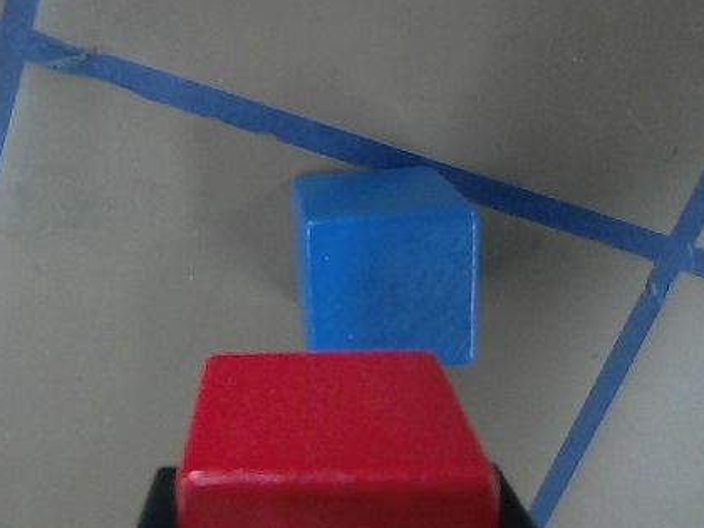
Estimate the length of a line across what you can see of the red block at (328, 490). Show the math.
True size ≈ 5.0 cm
Edges: (178, 490), (496, 490)
Size in the image = 496 - 178 = 318 px
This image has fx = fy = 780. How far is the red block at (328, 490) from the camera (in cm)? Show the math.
Distance from the camera = focal length * true size / size in the image = 780 * 5.0 / 318 = 12.3 cm
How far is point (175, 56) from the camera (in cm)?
24.8
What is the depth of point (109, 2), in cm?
24.2
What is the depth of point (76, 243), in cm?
26.6
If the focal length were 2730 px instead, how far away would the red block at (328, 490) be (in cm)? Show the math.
Distance from the camera = focal length * true size / size in the image = 2730 * 5.0 / 318 = 42.9 cm
